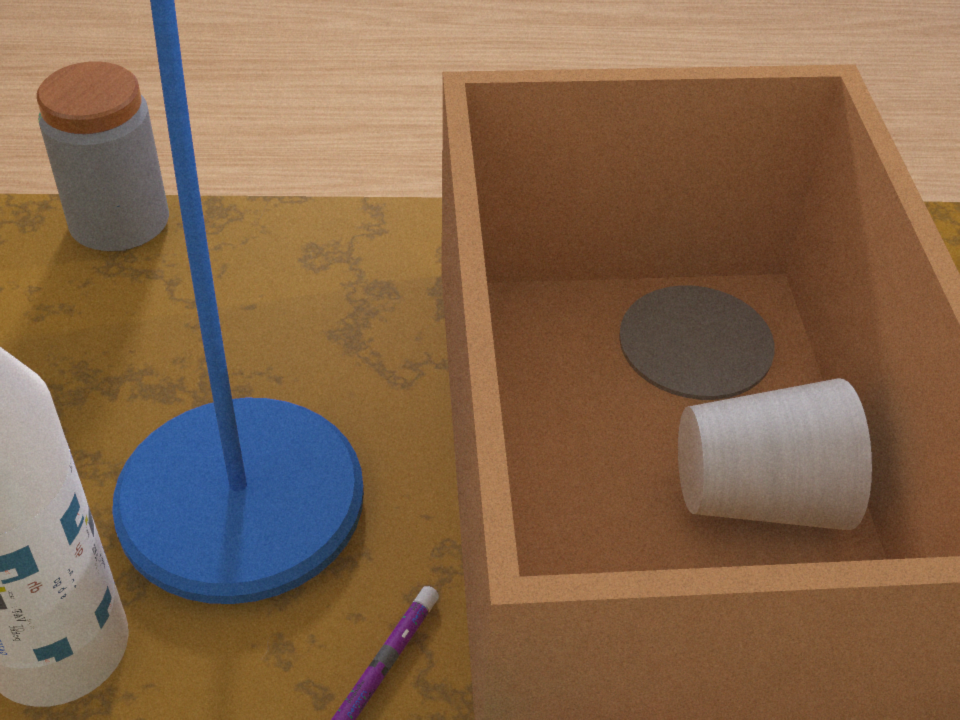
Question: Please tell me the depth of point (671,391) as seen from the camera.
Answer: ~80.3 centimetres.

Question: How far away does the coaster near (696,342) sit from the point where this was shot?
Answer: ~83.2 centimetres.

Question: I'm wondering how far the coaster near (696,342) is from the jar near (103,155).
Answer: ~41.6 centimetres.

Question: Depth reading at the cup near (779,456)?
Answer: ~67.7 centimetres.

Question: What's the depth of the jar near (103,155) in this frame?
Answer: ~82.2 centimetres.

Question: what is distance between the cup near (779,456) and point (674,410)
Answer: ~12.6 centimetres.

